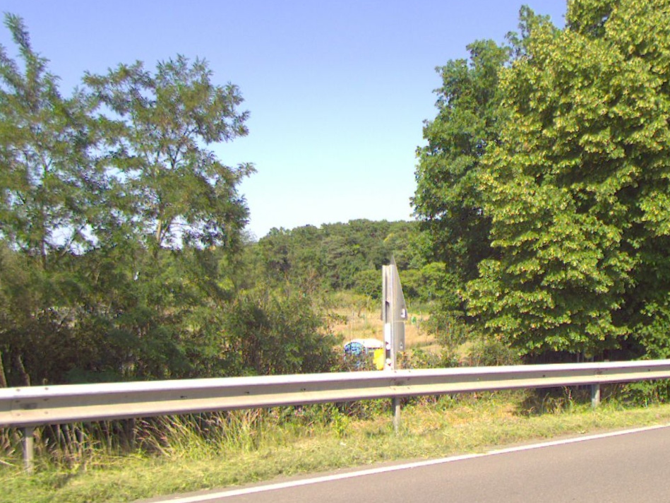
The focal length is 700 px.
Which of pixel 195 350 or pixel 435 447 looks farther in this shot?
pixel 195 350

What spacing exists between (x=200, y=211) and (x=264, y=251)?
5.66 metres

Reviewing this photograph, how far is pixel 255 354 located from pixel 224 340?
924mm

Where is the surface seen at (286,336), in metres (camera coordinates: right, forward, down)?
(-1.26, 17.99, 2.14)

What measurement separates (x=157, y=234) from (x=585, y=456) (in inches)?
468

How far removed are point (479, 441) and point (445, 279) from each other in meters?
17.4

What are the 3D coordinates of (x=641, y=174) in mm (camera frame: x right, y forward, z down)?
(6513, 14876, -1540)

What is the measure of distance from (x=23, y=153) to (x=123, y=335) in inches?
171

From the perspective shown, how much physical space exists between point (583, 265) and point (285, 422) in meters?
8.73

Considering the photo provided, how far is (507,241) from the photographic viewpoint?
15726 mm

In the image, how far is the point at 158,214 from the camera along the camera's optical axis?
1739 centimetres

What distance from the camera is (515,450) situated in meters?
7.33

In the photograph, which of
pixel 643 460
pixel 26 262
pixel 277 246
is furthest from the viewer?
pixel 277 246

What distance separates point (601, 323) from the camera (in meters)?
15.2

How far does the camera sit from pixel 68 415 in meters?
3.01

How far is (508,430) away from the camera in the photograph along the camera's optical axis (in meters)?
8.37

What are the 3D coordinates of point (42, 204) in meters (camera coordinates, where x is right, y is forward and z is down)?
(-6.20, 14.96, -0.94)

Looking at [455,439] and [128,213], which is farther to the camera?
[128,213]

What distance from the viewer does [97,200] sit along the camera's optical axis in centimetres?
1476

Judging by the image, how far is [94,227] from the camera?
52.6 feet

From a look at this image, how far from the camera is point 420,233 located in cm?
2494

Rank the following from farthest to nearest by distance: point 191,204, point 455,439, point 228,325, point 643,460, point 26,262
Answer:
point 228,325 → point 26,262 → point 191,204 → point 455,439 → point 643,460

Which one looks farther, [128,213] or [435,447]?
[128,213]
